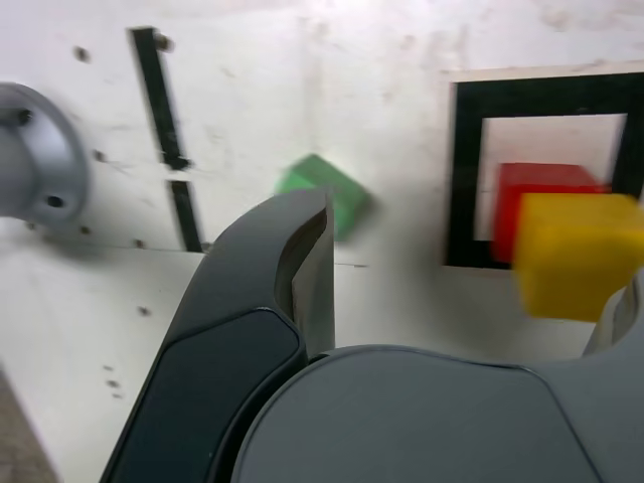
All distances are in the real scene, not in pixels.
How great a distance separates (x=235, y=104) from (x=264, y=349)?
0.20 metres

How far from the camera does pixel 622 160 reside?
0.19 meters

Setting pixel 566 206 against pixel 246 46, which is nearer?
pixel 566 206

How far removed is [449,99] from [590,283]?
113 millimetres

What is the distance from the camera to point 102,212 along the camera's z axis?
0.30m

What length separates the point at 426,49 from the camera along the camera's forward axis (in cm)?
19.4

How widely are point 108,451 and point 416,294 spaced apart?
40.8 centimetres

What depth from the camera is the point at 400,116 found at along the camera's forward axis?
0.21 metres

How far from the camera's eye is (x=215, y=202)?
26.6cm

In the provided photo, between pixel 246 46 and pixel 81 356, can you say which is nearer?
pixel 246 46

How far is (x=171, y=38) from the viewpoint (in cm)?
22.8

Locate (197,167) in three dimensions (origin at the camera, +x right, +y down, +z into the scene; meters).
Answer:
(-0.080, -0.049, 0.258)

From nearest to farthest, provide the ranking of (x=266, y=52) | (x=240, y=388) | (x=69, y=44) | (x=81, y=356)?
1. (x=240, y=388)
2. (x=266, y=52)
3. (x=69, y=44)
4. (x=81, y=356)

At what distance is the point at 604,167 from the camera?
194 mm

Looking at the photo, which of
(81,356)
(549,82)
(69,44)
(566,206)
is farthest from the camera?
(81,356)

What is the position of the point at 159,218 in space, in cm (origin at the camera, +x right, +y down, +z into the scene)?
(-11.6, -1.7, 28.5)

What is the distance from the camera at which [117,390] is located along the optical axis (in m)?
0.39

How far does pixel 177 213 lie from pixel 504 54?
22.2cm

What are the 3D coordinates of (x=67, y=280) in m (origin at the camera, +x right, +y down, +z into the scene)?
(-0.221, 0.034, 0.343)

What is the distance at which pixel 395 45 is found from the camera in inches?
7.78

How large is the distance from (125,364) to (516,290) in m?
0.34

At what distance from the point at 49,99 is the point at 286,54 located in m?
0.18

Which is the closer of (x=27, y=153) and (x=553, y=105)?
(x=553, y=105)
